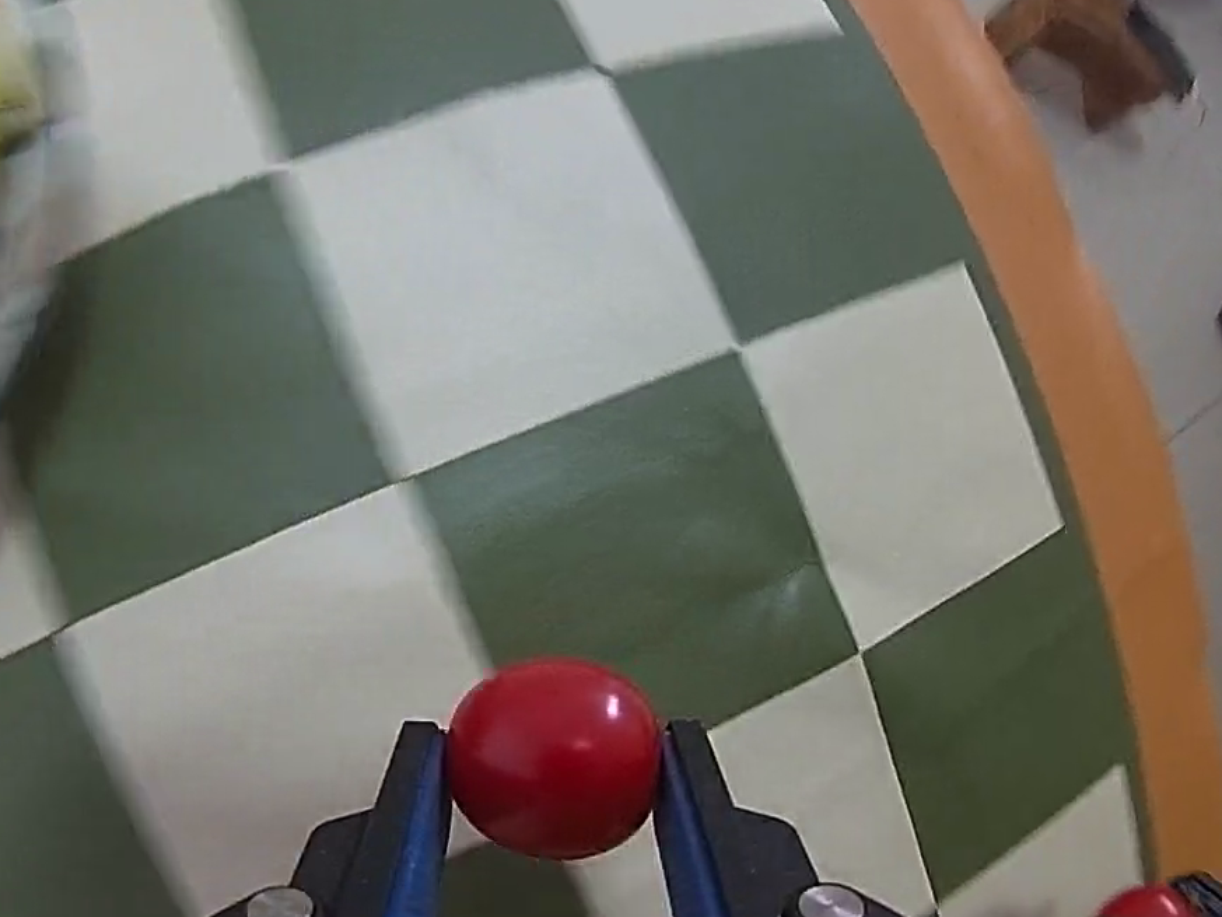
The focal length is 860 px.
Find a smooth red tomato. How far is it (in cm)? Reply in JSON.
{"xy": [555, 776], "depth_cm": 11.0}
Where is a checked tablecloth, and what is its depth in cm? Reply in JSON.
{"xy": [485, 244], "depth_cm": 17.9}
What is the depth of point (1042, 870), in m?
0.197
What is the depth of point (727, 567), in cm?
18.5
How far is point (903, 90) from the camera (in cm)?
20.2
